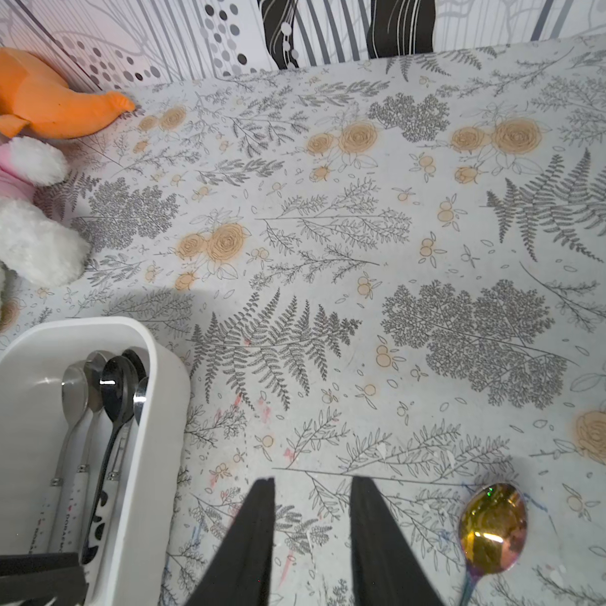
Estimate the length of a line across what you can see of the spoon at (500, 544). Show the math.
Physical size ≈ 3.4 cm
Edge pixels: (461, 544), (523, 544)
Size in the image = 523 - 461 = 62 px
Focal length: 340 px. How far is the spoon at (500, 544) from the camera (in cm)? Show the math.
Distance from the camera = focal length × physical size / size in the image = 340 × 3.4 / 62 = 18.6 cm
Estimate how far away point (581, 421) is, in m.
0.22
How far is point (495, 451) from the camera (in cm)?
22.5
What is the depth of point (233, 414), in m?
0.28
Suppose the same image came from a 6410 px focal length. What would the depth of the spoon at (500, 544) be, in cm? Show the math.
Distance from the camera = focal length × physical size / size in the image = 6410 × 3.4 / 62 = 351.5 cm
